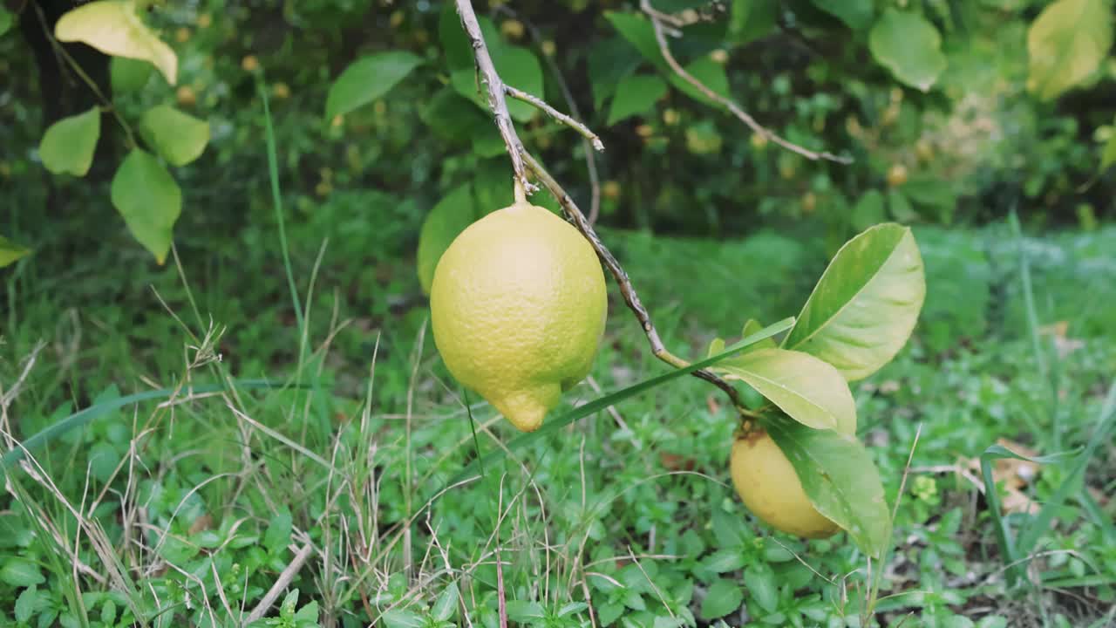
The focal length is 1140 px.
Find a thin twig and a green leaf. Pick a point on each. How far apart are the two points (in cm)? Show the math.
Thin twig: at (622, 281), depth ~ 44.9 cm
Green leaf: at (864, 303), depth ~ 48.4 cm
Offset in the image plane ~ 10.5 cm
Depth offset = 48.4 - 44.9 = 3.5 cm
Distance = sqrt(offset in the image plane**2 + depth offset**2) = sqrt(10.5**2 + 3.5**2) = 11.1 cm
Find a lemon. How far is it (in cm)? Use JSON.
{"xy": [519, 310], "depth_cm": 41.4}
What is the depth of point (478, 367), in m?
0.425
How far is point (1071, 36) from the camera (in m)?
0.535
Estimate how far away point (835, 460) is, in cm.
46.9
